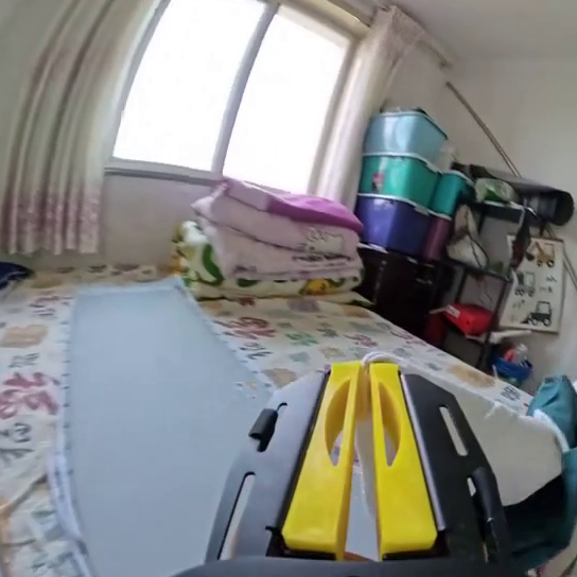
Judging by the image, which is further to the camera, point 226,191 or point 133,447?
point 226,191

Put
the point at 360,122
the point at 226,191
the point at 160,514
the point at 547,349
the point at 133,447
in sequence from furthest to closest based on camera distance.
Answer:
the point at 360,122, the point at 547,349, the point at 226,191, the point at 133,447, the point at 160,514

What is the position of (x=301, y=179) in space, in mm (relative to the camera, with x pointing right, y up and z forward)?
(90, 1004, 2730)

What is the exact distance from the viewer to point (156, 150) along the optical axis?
2079mm

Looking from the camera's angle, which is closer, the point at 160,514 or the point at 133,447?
the point at 160,514

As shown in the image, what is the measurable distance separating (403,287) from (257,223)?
4.427 ft

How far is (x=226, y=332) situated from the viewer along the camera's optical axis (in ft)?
4.090

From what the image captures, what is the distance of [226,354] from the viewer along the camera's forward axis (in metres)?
1.035

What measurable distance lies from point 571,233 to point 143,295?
10.190 ft

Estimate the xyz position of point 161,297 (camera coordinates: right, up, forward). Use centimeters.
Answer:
(-65.9, -2.4, 151.8)

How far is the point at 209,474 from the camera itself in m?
0.512

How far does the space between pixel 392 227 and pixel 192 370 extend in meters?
1.879

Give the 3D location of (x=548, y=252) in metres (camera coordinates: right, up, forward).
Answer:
(2.093, 0.425, 1.862)

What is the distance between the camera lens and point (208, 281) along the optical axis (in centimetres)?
159.9

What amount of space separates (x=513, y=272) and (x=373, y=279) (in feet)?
3.695

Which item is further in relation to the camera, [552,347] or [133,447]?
[552,347]

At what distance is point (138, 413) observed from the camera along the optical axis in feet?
2.178

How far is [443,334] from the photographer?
2292mm

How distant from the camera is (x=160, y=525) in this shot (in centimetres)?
38.1

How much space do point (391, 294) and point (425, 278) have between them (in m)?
0.422

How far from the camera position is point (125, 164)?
1.903 metres

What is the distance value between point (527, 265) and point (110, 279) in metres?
3.057

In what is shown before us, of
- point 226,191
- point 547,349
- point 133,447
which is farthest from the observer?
point 547,349
